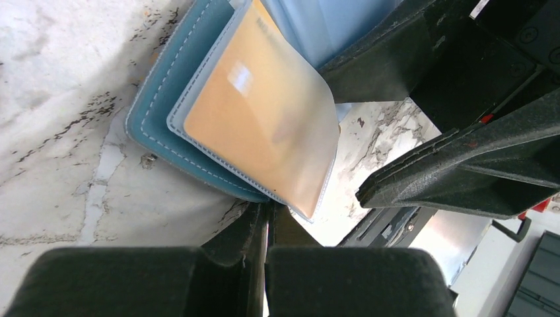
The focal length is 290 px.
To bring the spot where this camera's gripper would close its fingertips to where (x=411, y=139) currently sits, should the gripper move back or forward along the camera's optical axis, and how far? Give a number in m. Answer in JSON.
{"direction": "forward", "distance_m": 0.109}

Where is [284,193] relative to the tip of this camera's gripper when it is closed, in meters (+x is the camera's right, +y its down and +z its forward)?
(0.008, -0.006, -0.028)

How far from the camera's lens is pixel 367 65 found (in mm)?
133

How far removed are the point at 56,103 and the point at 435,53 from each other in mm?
164

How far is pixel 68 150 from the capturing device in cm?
8.8

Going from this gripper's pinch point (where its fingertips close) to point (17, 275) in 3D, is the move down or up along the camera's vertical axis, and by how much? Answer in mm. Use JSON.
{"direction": "down", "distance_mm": 17}

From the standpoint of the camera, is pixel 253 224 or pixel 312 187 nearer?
pixel 253 224

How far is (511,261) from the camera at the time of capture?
82.28 inches

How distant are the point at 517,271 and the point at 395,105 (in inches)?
100.46

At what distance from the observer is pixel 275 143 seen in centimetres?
11.2

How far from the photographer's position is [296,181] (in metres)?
0.126

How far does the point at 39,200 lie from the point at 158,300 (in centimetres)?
8.4

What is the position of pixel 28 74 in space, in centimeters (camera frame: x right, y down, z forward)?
(-6.8, -2.4, 7.6)

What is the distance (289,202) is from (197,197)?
4.1 cm

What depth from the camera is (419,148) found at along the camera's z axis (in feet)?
0.327

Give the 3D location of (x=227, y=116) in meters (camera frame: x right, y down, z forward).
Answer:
(-0.018, -0.015, 0.091)

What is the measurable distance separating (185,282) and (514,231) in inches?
69.74

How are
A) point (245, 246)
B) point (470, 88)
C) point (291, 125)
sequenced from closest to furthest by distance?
point (245, 246), point (291, 125), point (470, 88)

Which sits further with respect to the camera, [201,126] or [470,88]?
[470,88]

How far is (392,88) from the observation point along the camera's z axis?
15.7 centimetres

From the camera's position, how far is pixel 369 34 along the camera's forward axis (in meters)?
0.129

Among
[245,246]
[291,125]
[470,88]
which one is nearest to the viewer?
[245,246]

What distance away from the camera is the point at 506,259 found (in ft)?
6.923

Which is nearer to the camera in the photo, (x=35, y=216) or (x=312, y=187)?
(x=35, y=216)

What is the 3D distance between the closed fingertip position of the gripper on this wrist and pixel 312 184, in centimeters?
2.6

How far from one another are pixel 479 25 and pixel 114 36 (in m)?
0.157

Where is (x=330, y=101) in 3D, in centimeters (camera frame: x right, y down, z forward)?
(2.3, -3.0, 14.0)
